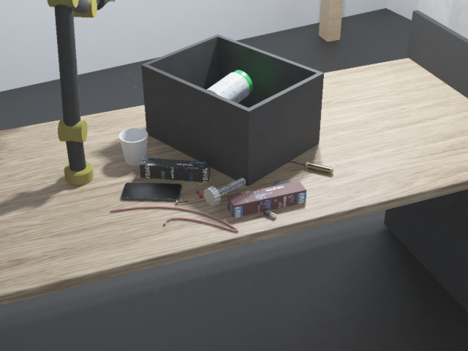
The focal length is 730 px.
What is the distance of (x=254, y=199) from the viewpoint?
1.777 m

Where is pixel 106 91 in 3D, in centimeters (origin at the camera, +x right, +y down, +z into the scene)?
(-70.2, -46.5, 400.6)

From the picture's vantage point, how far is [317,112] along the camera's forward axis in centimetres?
200.6

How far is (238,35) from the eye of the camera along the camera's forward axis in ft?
15.061

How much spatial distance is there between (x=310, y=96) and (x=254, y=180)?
27.5 cm

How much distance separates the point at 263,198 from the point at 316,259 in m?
1.075

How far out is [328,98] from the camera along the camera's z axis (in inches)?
90.98

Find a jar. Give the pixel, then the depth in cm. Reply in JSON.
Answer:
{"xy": [233, 86], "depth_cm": 199.7}

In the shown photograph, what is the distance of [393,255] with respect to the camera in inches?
110.62

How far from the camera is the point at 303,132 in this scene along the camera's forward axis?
6.525ft

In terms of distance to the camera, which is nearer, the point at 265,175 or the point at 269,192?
the point at 269,192

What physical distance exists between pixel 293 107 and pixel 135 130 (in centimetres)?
43.6

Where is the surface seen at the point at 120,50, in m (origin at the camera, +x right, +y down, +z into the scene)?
(-0.662, -0.730, 4.237)

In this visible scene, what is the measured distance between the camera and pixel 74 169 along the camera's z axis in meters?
1.885

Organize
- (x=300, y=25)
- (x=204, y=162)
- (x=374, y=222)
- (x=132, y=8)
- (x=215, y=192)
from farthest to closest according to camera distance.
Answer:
(x=300, y=25) → (x=132, y=8) → (x=374, y=222) → (x=204, y=162) → (x=215, y=192)

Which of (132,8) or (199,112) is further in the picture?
(132,8)

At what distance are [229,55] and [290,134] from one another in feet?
1.209

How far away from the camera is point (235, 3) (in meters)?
4.463

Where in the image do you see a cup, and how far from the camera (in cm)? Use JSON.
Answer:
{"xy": [134, 145], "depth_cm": 193.0}
